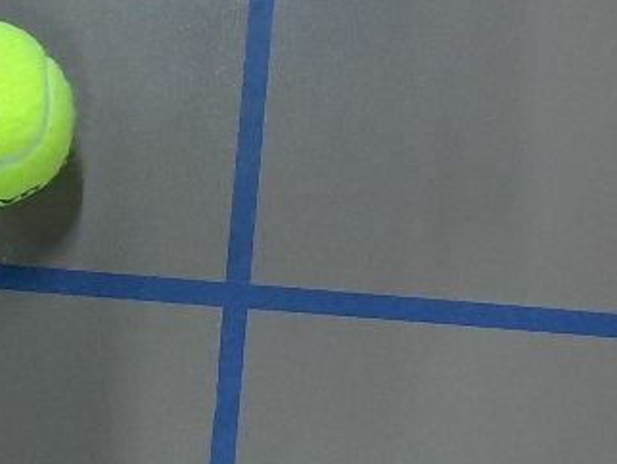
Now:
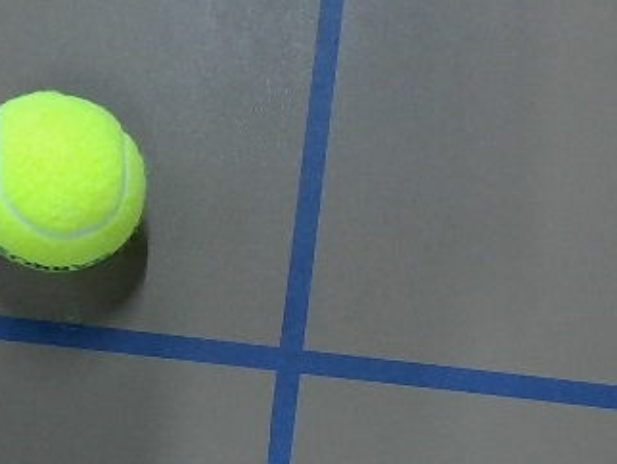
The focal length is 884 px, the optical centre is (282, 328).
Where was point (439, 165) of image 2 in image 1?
[387, 87]
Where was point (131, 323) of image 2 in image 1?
[68, 262]
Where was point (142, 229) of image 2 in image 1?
[74, 162]
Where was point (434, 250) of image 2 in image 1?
[383, 175]
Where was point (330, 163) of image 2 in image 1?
[272, 88]
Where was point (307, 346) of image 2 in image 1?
[254, 279]
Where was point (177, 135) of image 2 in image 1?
[109, 62]
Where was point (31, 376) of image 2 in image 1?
out of view
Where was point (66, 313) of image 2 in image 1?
out of view
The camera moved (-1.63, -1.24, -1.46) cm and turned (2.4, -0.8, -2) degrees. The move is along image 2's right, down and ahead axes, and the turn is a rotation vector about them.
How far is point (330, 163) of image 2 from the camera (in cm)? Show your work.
In image 1: (272, 88)
Lens distortion: small
With the camera's turn undone = (272, 88) rotated by (-2.4, 0.8, 2) degrees = (292, 127)
Shift in x = 292 - 330 = -38 px
Pixels from centre = 292 - 282 = 10 px
Depth = (focal length · move right - pixels from centre · move ahead) / shift = (884 · (-1.63) - 10 · (-1.46)) / (-38) = (-1440.92 - (-14.6)) / (-38) = -1426.32 / (-38) = 37.5 cm
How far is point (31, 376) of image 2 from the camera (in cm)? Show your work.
In image 1: out of view, so can't triangulate
Depth by eye ≈ 37.0 cm
